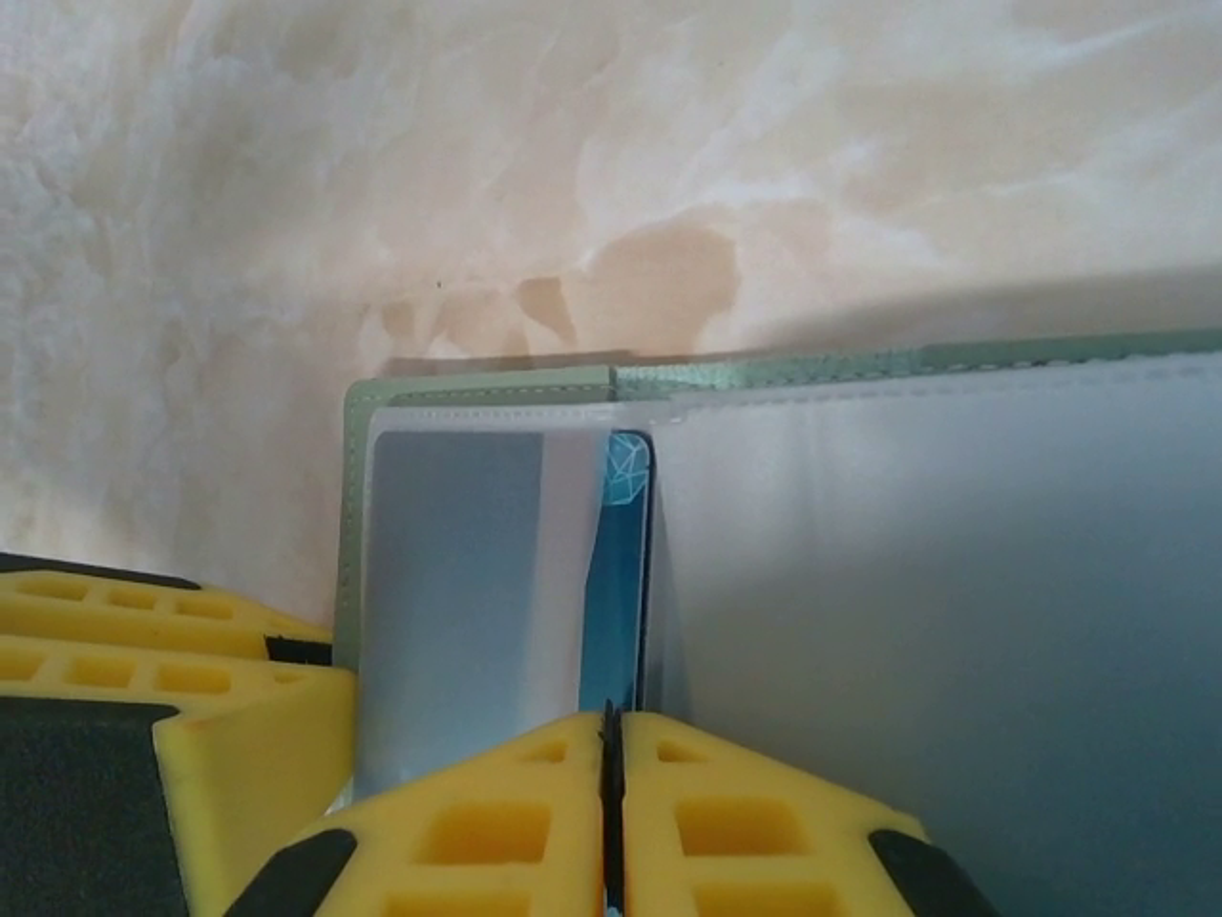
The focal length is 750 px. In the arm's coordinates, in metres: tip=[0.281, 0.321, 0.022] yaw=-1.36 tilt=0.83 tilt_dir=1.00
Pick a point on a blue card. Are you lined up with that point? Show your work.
Blue card: pixel (625, 575)
Spot straight below the gripper: (649, 738)
Error right in the picture ≈ -0.004 m
Error up in the picture ≈ 0.021 m
Picture right, in the arm's axes = (cos(yaw), sin(yaw)) = (cos(-1.36), sin(-1.36)) = (0.209, -0.978)
Picture up, in the arm's axes = (-sin(yaw), cos(yaw)) = (0.978, 0.209)
Move = error right × picture right + error up × picture up = -0.004 × (0.209, -0.978) + 0.021 × (0.978, 0.209) = (0.020, 0.008) m
Target = tip + move = (0.281, 0.321) + (0.020, 0.008) = (0.301, 0.329) m
Length of the move = √(0.020² + 0.008²) = 0.022 m
Lined up (within 0.02 m)? 0.022 ≥ 0.02, so no
